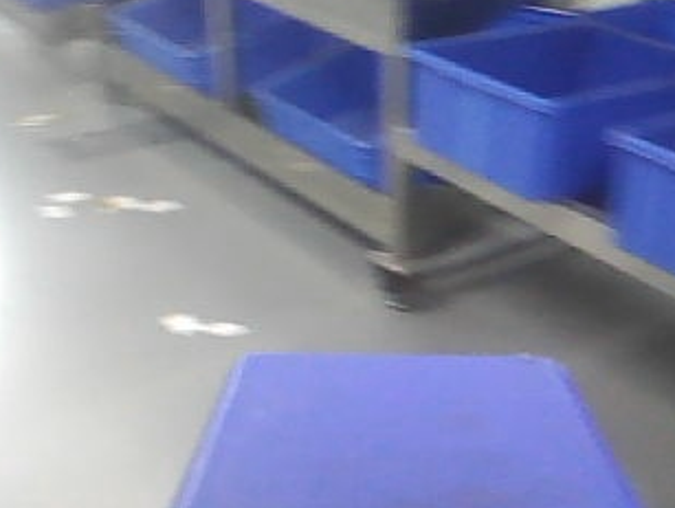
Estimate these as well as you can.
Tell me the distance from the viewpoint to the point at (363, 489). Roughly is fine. 0.09 m.
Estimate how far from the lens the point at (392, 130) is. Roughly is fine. 2.07 m.
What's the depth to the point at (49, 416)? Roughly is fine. 1.85 m.
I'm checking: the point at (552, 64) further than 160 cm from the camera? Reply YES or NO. YES.
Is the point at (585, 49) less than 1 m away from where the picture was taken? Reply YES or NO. NO.
